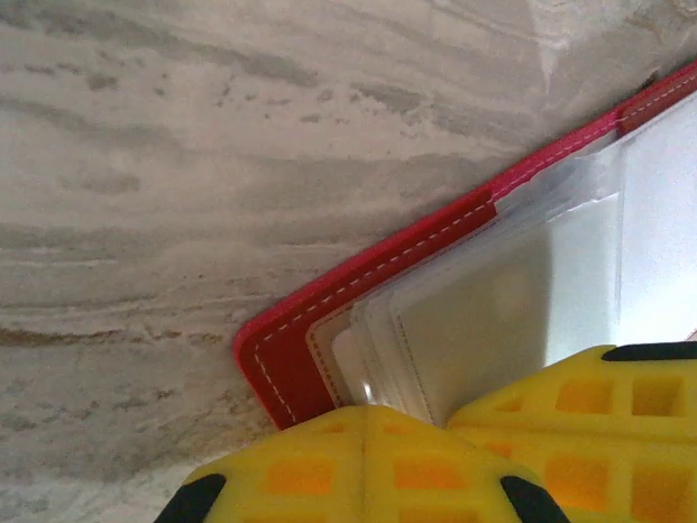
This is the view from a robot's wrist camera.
The distance separating the surface at (277, 47) and the surface at (422, 375) is roughly 3 in.
The distance separating the surface at (577, 158) and the surface at (163, 274) is roughly 4 in.
The surface at (422, 375) appears at a camera distance of 4 in.
In this image, the depth of the surface at (388, 20) is roughly 3 in.
